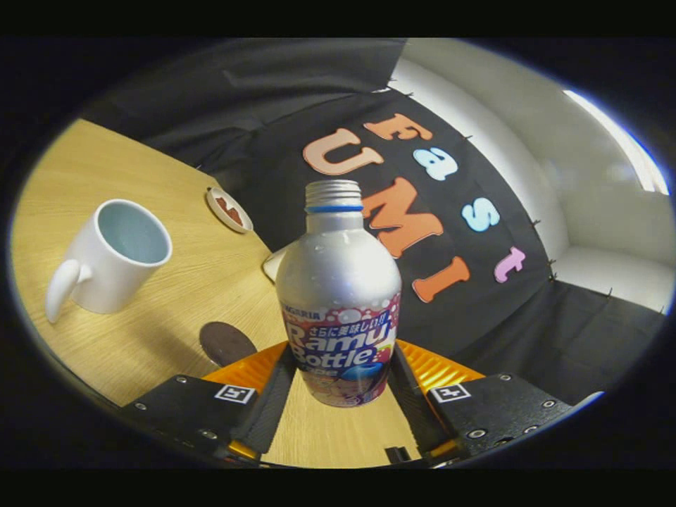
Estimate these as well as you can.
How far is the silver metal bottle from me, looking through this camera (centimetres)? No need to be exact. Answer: About 9 cm from the camera.
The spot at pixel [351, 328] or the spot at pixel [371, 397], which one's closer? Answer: I'd say the spot at pixel [351, 328].
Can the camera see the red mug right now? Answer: no
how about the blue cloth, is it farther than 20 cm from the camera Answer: I can't see the blue cloth here.
